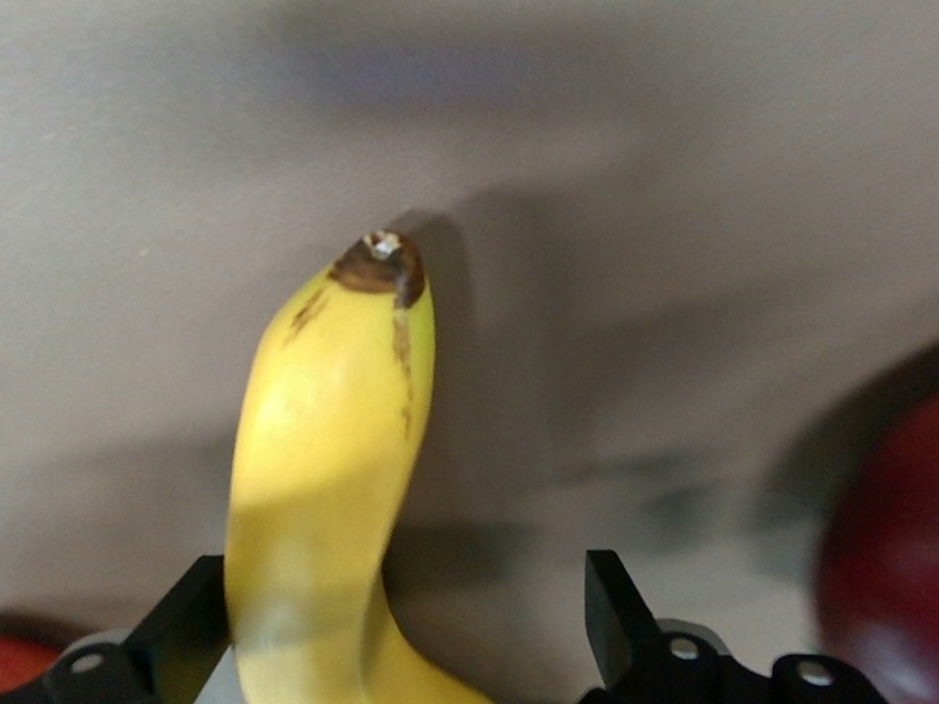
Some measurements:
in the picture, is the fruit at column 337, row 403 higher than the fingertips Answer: Yes.
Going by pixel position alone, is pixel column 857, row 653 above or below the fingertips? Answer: Pixel column 857, row 653 appears below the fingertips in the frame.
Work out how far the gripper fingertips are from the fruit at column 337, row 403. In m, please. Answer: The fingertips are 0.080 metres from the fruit at column 337, row 403.
